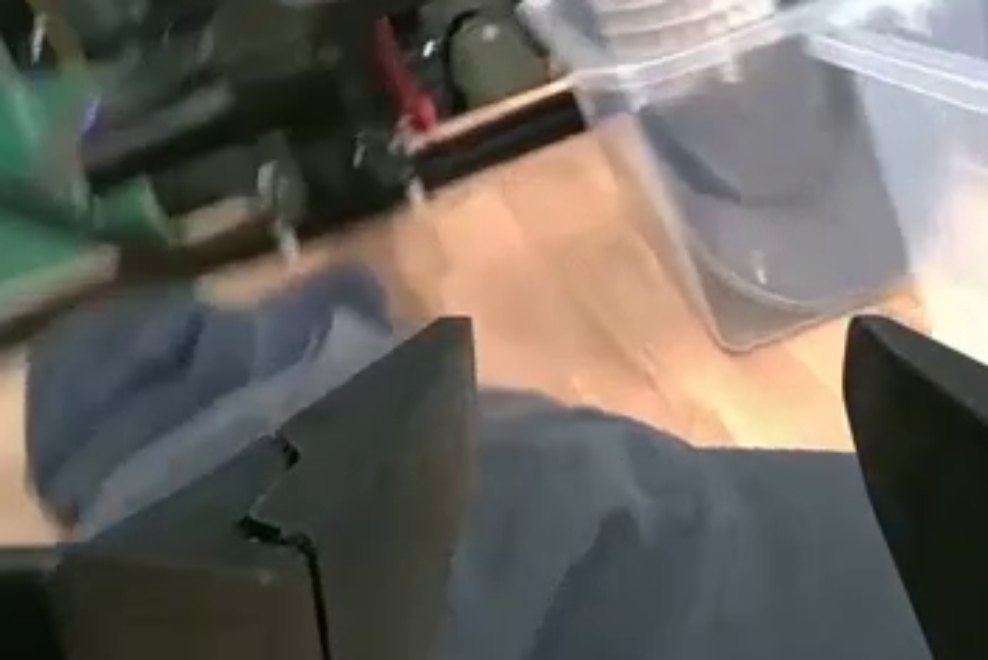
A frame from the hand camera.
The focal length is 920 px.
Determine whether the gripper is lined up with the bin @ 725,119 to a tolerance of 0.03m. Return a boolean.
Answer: false
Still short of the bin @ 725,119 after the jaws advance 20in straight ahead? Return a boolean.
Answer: false
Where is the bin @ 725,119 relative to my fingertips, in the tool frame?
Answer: right by 0.046m, down by 0.047m and forward by 0.269m
